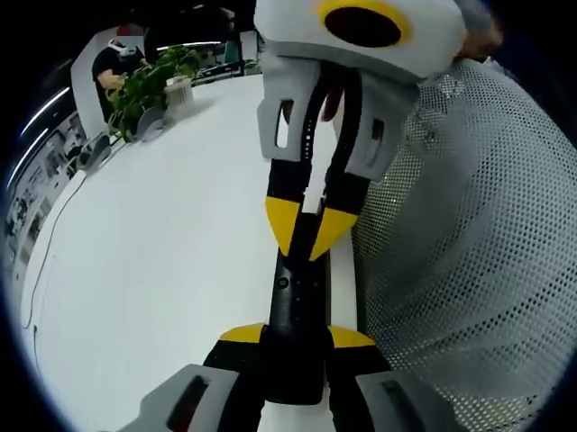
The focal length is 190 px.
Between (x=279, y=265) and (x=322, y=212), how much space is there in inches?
2.20

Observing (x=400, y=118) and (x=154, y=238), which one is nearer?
(x=400, y=118)

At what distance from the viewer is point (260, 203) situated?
0.20m

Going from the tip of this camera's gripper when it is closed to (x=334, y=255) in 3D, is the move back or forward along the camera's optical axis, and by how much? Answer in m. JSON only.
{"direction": "forward", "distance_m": 0.036}

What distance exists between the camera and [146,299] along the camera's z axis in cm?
12.8

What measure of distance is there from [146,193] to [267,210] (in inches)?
9.26

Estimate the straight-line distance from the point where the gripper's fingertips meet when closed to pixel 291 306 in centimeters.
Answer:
0.3

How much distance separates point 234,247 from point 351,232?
0.380ft

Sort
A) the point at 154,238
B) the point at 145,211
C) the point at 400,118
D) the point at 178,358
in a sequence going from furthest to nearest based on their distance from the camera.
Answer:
the point at 145,211 > the point at 154,238 > the point at 178,358 > the point at 400,118

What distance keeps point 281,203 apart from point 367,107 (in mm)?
74

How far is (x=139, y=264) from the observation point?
0.15 meters

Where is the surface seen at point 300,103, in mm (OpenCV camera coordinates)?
(1, -67, 83)

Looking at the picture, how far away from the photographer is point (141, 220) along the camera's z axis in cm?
18.4

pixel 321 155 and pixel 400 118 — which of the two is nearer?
pixel 400 118

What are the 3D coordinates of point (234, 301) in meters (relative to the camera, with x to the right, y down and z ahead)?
(-0.049, 0.054, 0.135)

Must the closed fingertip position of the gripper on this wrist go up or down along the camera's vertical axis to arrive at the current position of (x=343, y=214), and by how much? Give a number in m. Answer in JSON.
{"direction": "up", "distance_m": 0.061}

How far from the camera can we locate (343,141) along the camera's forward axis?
0.320 feet

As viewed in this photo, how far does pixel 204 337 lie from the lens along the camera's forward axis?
0.382 ft

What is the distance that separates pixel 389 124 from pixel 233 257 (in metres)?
0.15

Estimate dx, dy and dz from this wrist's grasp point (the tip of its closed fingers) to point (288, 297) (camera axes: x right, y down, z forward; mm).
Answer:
(-4, -5, 5)

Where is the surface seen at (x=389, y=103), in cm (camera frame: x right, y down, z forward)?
(4.7, -6.7, 7.5)

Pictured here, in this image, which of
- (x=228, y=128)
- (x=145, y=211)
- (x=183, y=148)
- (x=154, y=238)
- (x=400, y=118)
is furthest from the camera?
(x=228, y=128)

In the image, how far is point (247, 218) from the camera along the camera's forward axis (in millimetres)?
185

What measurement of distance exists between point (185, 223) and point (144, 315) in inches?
4.20

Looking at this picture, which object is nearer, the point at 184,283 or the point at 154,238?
the point at 184,283

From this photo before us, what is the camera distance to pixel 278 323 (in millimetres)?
119

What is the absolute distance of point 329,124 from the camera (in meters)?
0.33
